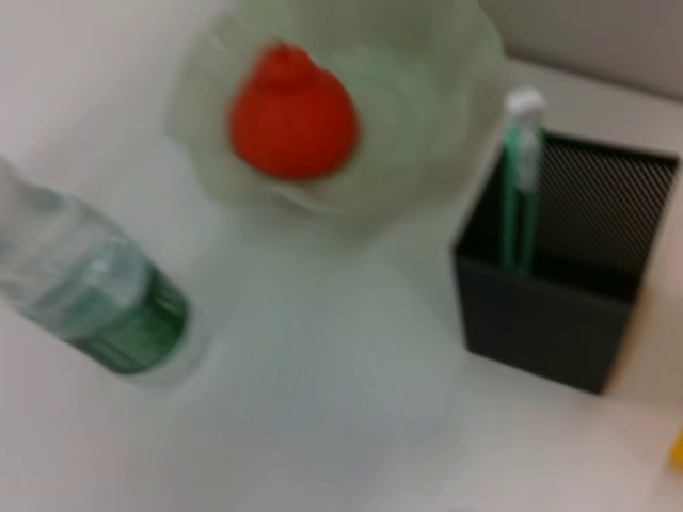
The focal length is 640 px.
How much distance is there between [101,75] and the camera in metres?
0.541

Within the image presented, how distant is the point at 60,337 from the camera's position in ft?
1.031

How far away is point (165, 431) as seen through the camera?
361 mm

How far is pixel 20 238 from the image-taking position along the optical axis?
27.6cm

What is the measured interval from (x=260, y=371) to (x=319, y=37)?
24.9 centimetres

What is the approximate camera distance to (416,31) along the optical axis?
44.6 centimetres

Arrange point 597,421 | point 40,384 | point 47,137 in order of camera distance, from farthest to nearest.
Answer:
point 47,137
point 40,384
point 597,421

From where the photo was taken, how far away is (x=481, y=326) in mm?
309

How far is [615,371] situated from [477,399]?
69mm

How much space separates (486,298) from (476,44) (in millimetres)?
196

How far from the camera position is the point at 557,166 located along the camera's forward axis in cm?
28.7

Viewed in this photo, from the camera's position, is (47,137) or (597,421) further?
(47,137)

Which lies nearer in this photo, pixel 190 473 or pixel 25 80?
pixel 190 473

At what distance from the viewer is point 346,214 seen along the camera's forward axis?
409 mm

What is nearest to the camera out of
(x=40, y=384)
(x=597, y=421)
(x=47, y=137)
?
(x=597, y=421)

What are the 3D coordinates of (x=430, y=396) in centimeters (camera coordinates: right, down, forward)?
(4.3, 7.3, 33.8)

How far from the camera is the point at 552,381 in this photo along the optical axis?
32.8 cm

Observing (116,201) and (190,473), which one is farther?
(116,201)

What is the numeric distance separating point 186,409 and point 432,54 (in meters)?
0.278

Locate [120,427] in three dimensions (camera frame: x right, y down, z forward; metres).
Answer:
(-0.129, 0.096, 0.369)

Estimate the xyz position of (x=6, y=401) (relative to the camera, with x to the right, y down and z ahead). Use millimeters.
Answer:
(-207, 87, 395)

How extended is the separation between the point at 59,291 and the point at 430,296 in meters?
0.192

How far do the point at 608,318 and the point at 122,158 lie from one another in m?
0.369
